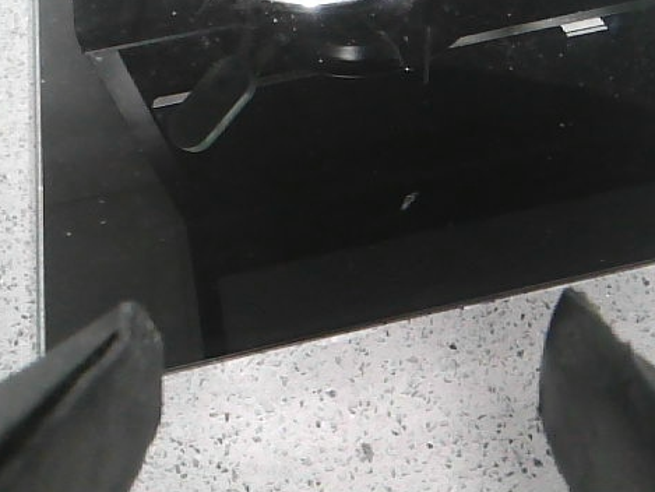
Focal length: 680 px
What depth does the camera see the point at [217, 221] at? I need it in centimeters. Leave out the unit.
28.0
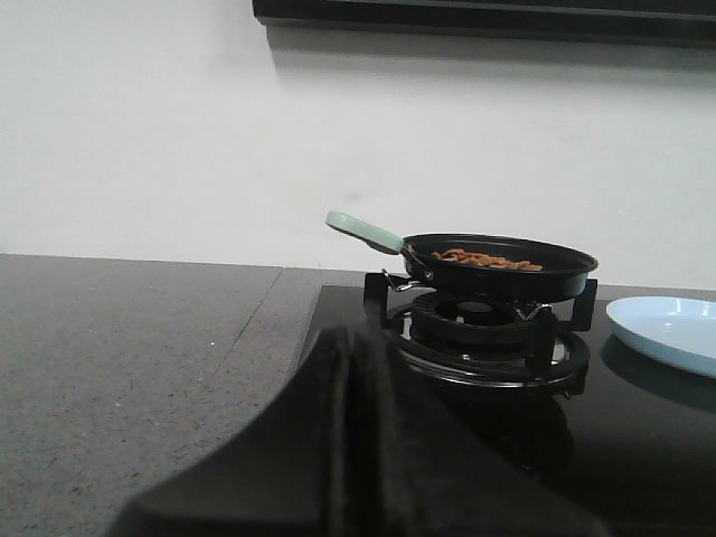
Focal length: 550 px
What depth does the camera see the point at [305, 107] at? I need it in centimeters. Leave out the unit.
71.2
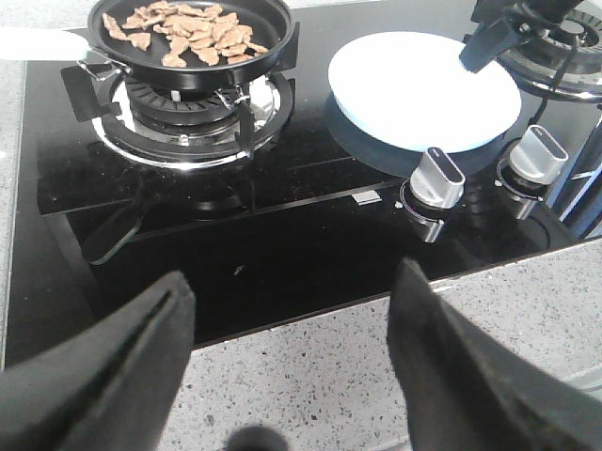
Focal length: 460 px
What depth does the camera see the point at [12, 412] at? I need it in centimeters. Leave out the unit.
6.0
